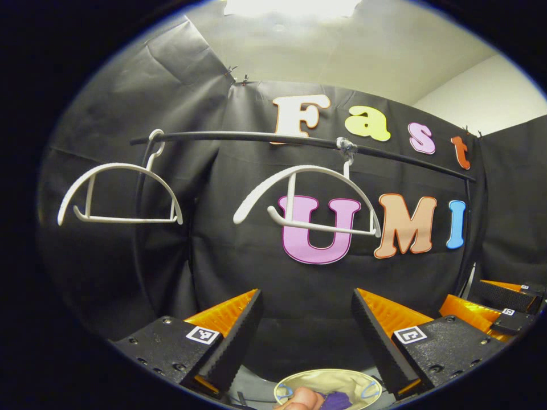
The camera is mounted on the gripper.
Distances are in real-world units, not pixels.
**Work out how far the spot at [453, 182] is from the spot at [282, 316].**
about 105.0 centimeters

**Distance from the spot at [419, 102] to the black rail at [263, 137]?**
about 248.5 centimeters

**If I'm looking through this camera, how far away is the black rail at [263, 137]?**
about 27.6 centimeters

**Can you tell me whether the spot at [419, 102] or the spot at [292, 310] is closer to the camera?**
the spot at [292, 310]

